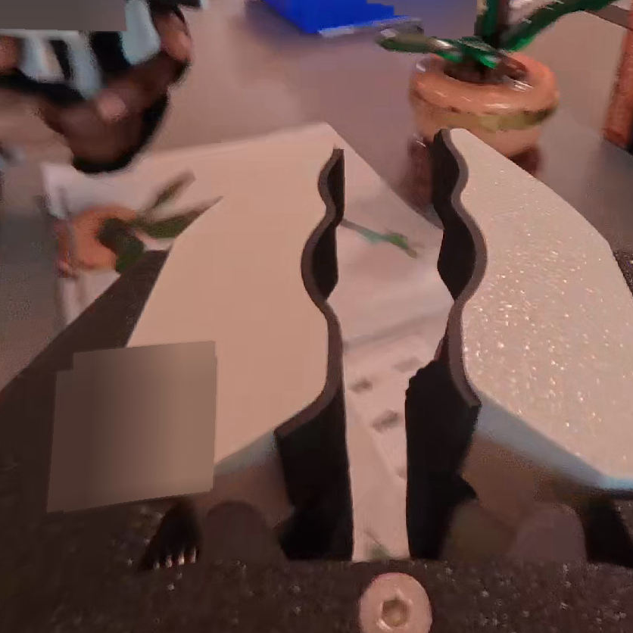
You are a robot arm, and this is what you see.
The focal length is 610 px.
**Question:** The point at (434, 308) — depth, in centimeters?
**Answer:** Around 27.9 cm.

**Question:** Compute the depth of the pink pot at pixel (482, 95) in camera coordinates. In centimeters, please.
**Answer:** 28.1 cm.

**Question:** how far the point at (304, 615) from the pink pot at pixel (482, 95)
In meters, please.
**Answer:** About 0.276 m.

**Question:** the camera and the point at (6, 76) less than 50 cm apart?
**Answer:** yes

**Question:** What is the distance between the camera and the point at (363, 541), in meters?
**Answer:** About 0.210 m.

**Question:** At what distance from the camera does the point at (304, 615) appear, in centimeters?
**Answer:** Its depth is about 5.6 cm.

